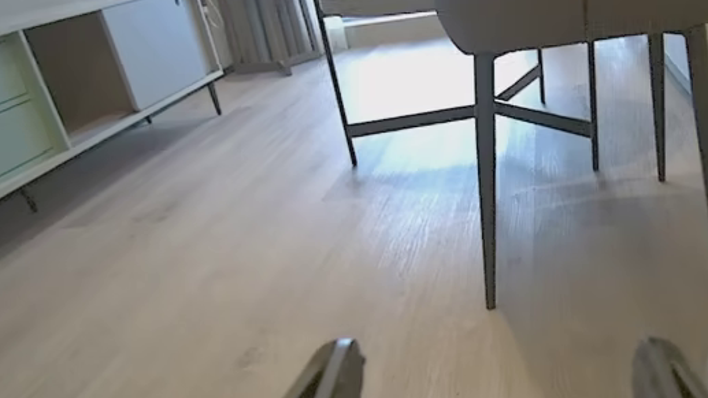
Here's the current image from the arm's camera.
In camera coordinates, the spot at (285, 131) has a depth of 260.9 centimeters.
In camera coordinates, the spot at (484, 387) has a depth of 92.3 centimeters.
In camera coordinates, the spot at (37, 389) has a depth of 127.0 centimeters.
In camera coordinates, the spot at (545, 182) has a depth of 156.0 centimeters.
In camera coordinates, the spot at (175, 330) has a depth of 134.1 centimeters.
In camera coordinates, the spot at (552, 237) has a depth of 129.6 centimeters.
